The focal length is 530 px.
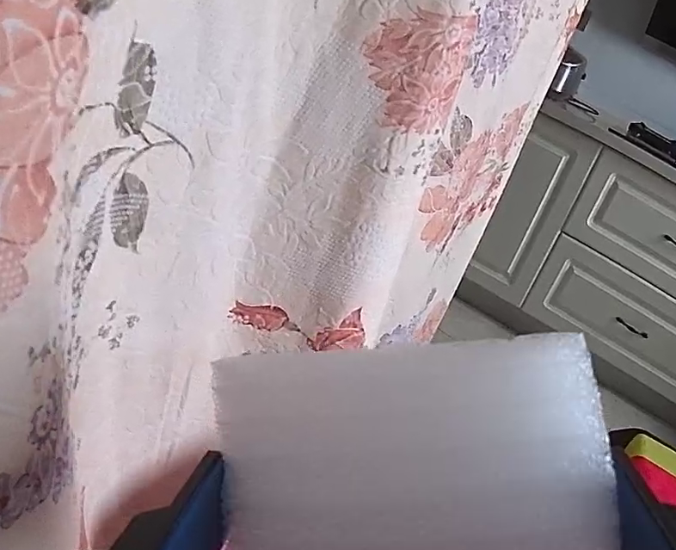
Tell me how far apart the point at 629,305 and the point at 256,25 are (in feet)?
5.587

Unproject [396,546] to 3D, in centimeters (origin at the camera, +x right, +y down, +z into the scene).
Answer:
(1.1, 5.5, 9.7)

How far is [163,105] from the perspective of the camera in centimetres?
16.4

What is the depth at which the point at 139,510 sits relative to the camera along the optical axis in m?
0.266

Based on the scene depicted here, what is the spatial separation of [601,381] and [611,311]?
0.903 feet

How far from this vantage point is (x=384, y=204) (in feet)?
0.834

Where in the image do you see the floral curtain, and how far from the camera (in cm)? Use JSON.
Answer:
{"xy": [161, 99], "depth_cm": 16.1}

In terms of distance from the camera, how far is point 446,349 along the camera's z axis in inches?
4.39

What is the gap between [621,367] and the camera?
1622mm

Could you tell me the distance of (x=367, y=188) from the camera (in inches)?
9.69

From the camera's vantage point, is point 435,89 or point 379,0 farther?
point 435,89

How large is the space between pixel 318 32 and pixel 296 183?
0.224ft

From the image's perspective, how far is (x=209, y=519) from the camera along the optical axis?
0.099m

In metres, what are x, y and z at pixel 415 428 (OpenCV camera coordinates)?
(0.016, 0.031, 0.105)

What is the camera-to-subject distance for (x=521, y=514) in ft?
0.308

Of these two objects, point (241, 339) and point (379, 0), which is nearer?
point (379, 0)

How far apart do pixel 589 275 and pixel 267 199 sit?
1.623 meters
